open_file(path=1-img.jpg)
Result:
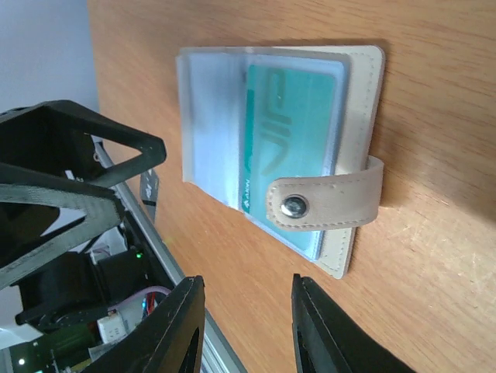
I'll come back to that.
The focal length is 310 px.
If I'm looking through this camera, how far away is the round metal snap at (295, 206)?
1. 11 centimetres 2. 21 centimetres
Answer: 1.
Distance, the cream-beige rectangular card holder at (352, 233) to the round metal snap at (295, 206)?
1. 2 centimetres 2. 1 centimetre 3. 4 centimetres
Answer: 3.
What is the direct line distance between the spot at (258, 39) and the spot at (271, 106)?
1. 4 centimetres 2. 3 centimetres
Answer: 1.
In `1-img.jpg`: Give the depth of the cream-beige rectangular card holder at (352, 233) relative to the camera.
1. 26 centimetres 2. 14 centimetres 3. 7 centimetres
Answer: 2.
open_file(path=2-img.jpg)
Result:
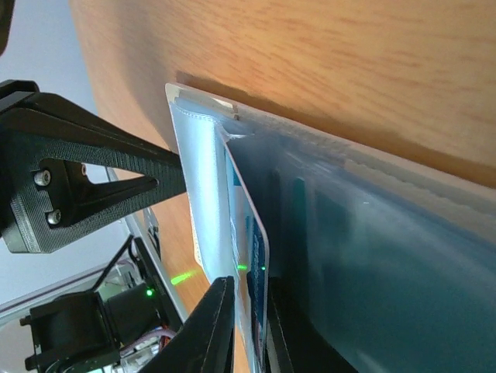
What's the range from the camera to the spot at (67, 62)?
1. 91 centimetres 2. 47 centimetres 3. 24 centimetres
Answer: 2.
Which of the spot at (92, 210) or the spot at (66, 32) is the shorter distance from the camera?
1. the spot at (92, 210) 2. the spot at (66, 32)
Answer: 1.
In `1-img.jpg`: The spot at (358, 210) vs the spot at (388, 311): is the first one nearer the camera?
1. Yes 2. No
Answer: 1.
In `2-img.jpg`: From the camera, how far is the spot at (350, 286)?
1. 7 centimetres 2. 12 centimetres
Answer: 1.
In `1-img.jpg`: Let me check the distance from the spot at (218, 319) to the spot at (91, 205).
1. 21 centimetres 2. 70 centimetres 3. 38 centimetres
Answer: 1.
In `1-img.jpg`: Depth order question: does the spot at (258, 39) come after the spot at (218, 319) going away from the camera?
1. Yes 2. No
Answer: 2.
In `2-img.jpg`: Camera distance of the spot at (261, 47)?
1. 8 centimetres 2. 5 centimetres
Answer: 1.
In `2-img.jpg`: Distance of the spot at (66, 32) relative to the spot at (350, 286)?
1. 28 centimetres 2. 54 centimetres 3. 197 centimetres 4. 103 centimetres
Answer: 2.
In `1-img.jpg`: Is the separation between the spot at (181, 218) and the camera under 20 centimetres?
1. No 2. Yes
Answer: 1.
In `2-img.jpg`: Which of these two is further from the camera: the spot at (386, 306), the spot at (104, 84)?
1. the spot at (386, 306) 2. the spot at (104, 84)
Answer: 2.
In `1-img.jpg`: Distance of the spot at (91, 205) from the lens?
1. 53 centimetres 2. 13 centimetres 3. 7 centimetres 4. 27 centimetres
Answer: 2.
